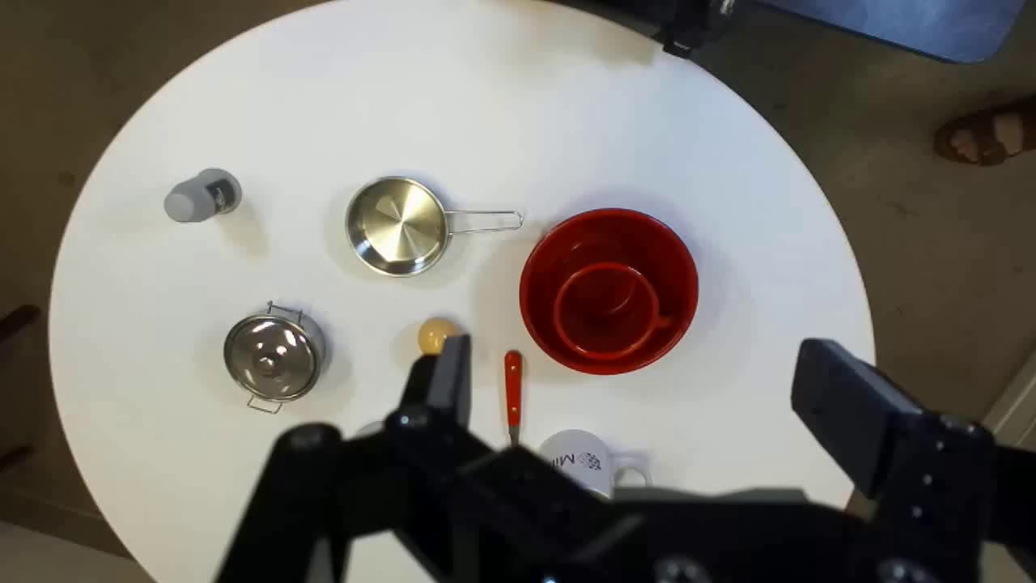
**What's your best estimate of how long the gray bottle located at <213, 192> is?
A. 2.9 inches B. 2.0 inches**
A

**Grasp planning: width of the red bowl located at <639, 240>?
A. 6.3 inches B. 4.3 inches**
A

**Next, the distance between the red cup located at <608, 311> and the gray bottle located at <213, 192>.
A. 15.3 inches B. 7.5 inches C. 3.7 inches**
A

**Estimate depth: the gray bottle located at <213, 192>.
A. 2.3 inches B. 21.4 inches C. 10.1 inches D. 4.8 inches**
B

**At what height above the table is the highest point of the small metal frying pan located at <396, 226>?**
0.6 inches

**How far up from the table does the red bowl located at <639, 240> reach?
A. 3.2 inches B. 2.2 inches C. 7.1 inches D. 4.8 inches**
B

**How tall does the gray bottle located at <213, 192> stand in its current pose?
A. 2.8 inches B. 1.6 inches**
A

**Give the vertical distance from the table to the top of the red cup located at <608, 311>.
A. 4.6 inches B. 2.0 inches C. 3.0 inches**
C

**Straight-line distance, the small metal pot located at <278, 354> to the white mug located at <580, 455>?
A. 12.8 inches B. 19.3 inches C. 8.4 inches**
A

